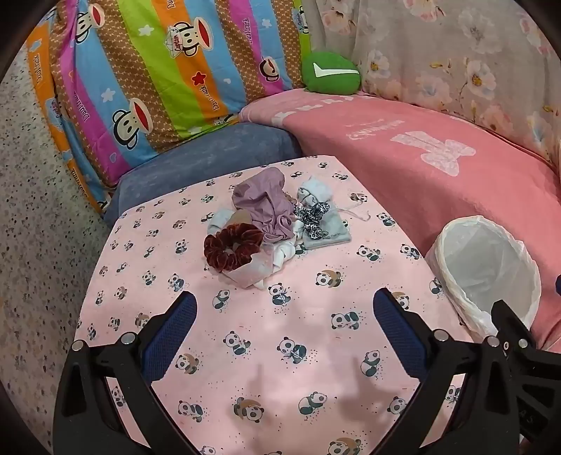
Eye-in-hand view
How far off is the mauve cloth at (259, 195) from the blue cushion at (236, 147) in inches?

19.3 in

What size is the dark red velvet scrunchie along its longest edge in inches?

3.4 in

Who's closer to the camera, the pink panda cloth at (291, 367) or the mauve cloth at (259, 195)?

The pink panda cloth

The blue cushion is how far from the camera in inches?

29.2 in

